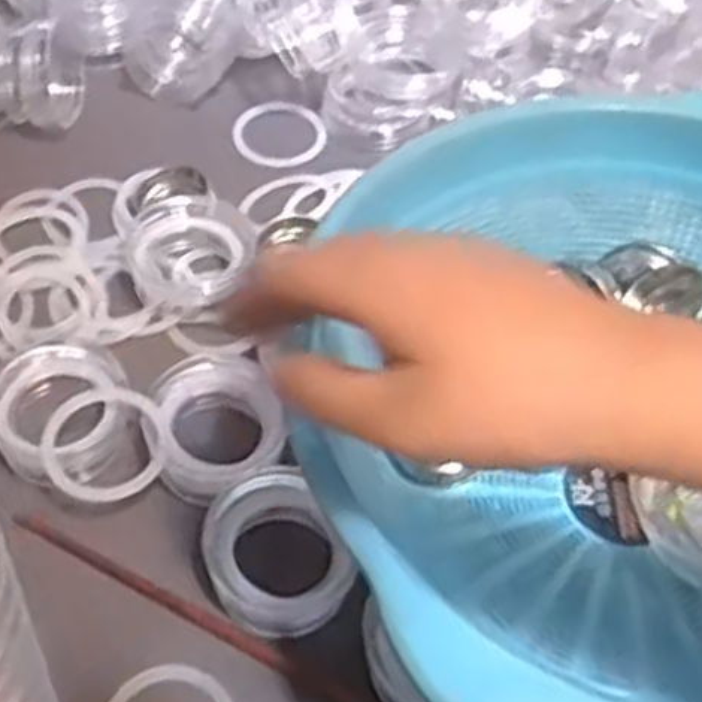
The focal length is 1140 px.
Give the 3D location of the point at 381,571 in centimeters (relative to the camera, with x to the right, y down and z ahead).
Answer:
(0.9, 6.8, 37.3)

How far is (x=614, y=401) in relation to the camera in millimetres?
305

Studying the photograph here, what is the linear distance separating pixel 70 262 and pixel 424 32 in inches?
10.53

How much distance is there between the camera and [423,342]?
316 millimetres

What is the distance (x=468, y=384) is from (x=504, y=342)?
0.015m

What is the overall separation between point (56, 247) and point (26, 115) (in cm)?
10.6

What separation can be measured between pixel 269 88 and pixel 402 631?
1.497ft

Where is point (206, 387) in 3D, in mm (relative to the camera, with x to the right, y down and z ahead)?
(-70, 17, 551)

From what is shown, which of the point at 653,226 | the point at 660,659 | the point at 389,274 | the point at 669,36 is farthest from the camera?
the point at 669,36

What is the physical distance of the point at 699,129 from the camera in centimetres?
50.9

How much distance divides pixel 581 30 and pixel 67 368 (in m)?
0.412

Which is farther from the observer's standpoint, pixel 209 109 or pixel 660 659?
pixel 209 109

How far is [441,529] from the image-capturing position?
19.74 inches

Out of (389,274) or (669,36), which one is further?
(669,36)

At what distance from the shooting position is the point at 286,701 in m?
0.498

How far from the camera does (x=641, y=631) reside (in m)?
0.483

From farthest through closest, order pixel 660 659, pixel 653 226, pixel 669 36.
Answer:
pixel 669 36
pixel 653 226
pixel 660 659

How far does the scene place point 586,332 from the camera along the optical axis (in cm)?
31.0

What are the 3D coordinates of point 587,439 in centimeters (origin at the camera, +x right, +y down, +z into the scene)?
(6.1, 2.2, 30.7)

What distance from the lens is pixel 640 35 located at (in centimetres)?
69.7

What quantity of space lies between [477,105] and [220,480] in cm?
28.4

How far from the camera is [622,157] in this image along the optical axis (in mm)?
525
